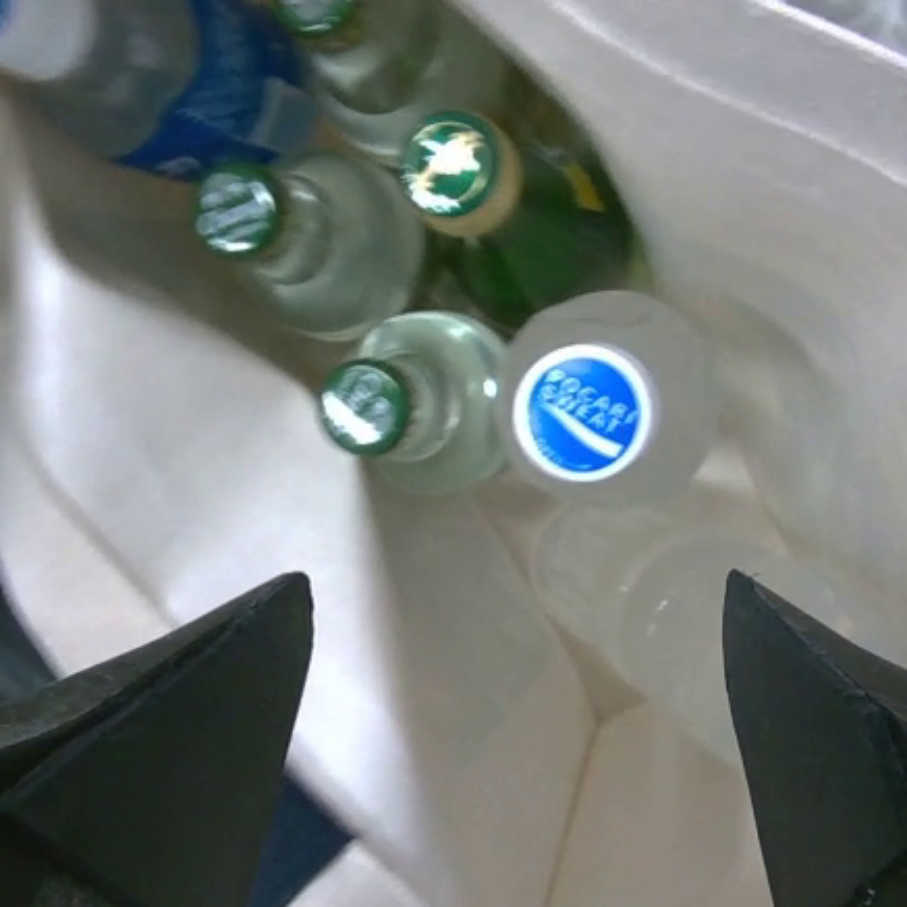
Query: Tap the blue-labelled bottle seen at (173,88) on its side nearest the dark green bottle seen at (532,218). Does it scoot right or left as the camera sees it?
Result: left
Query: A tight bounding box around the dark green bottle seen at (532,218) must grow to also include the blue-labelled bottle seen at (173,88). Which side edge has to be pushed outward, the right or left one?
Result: left
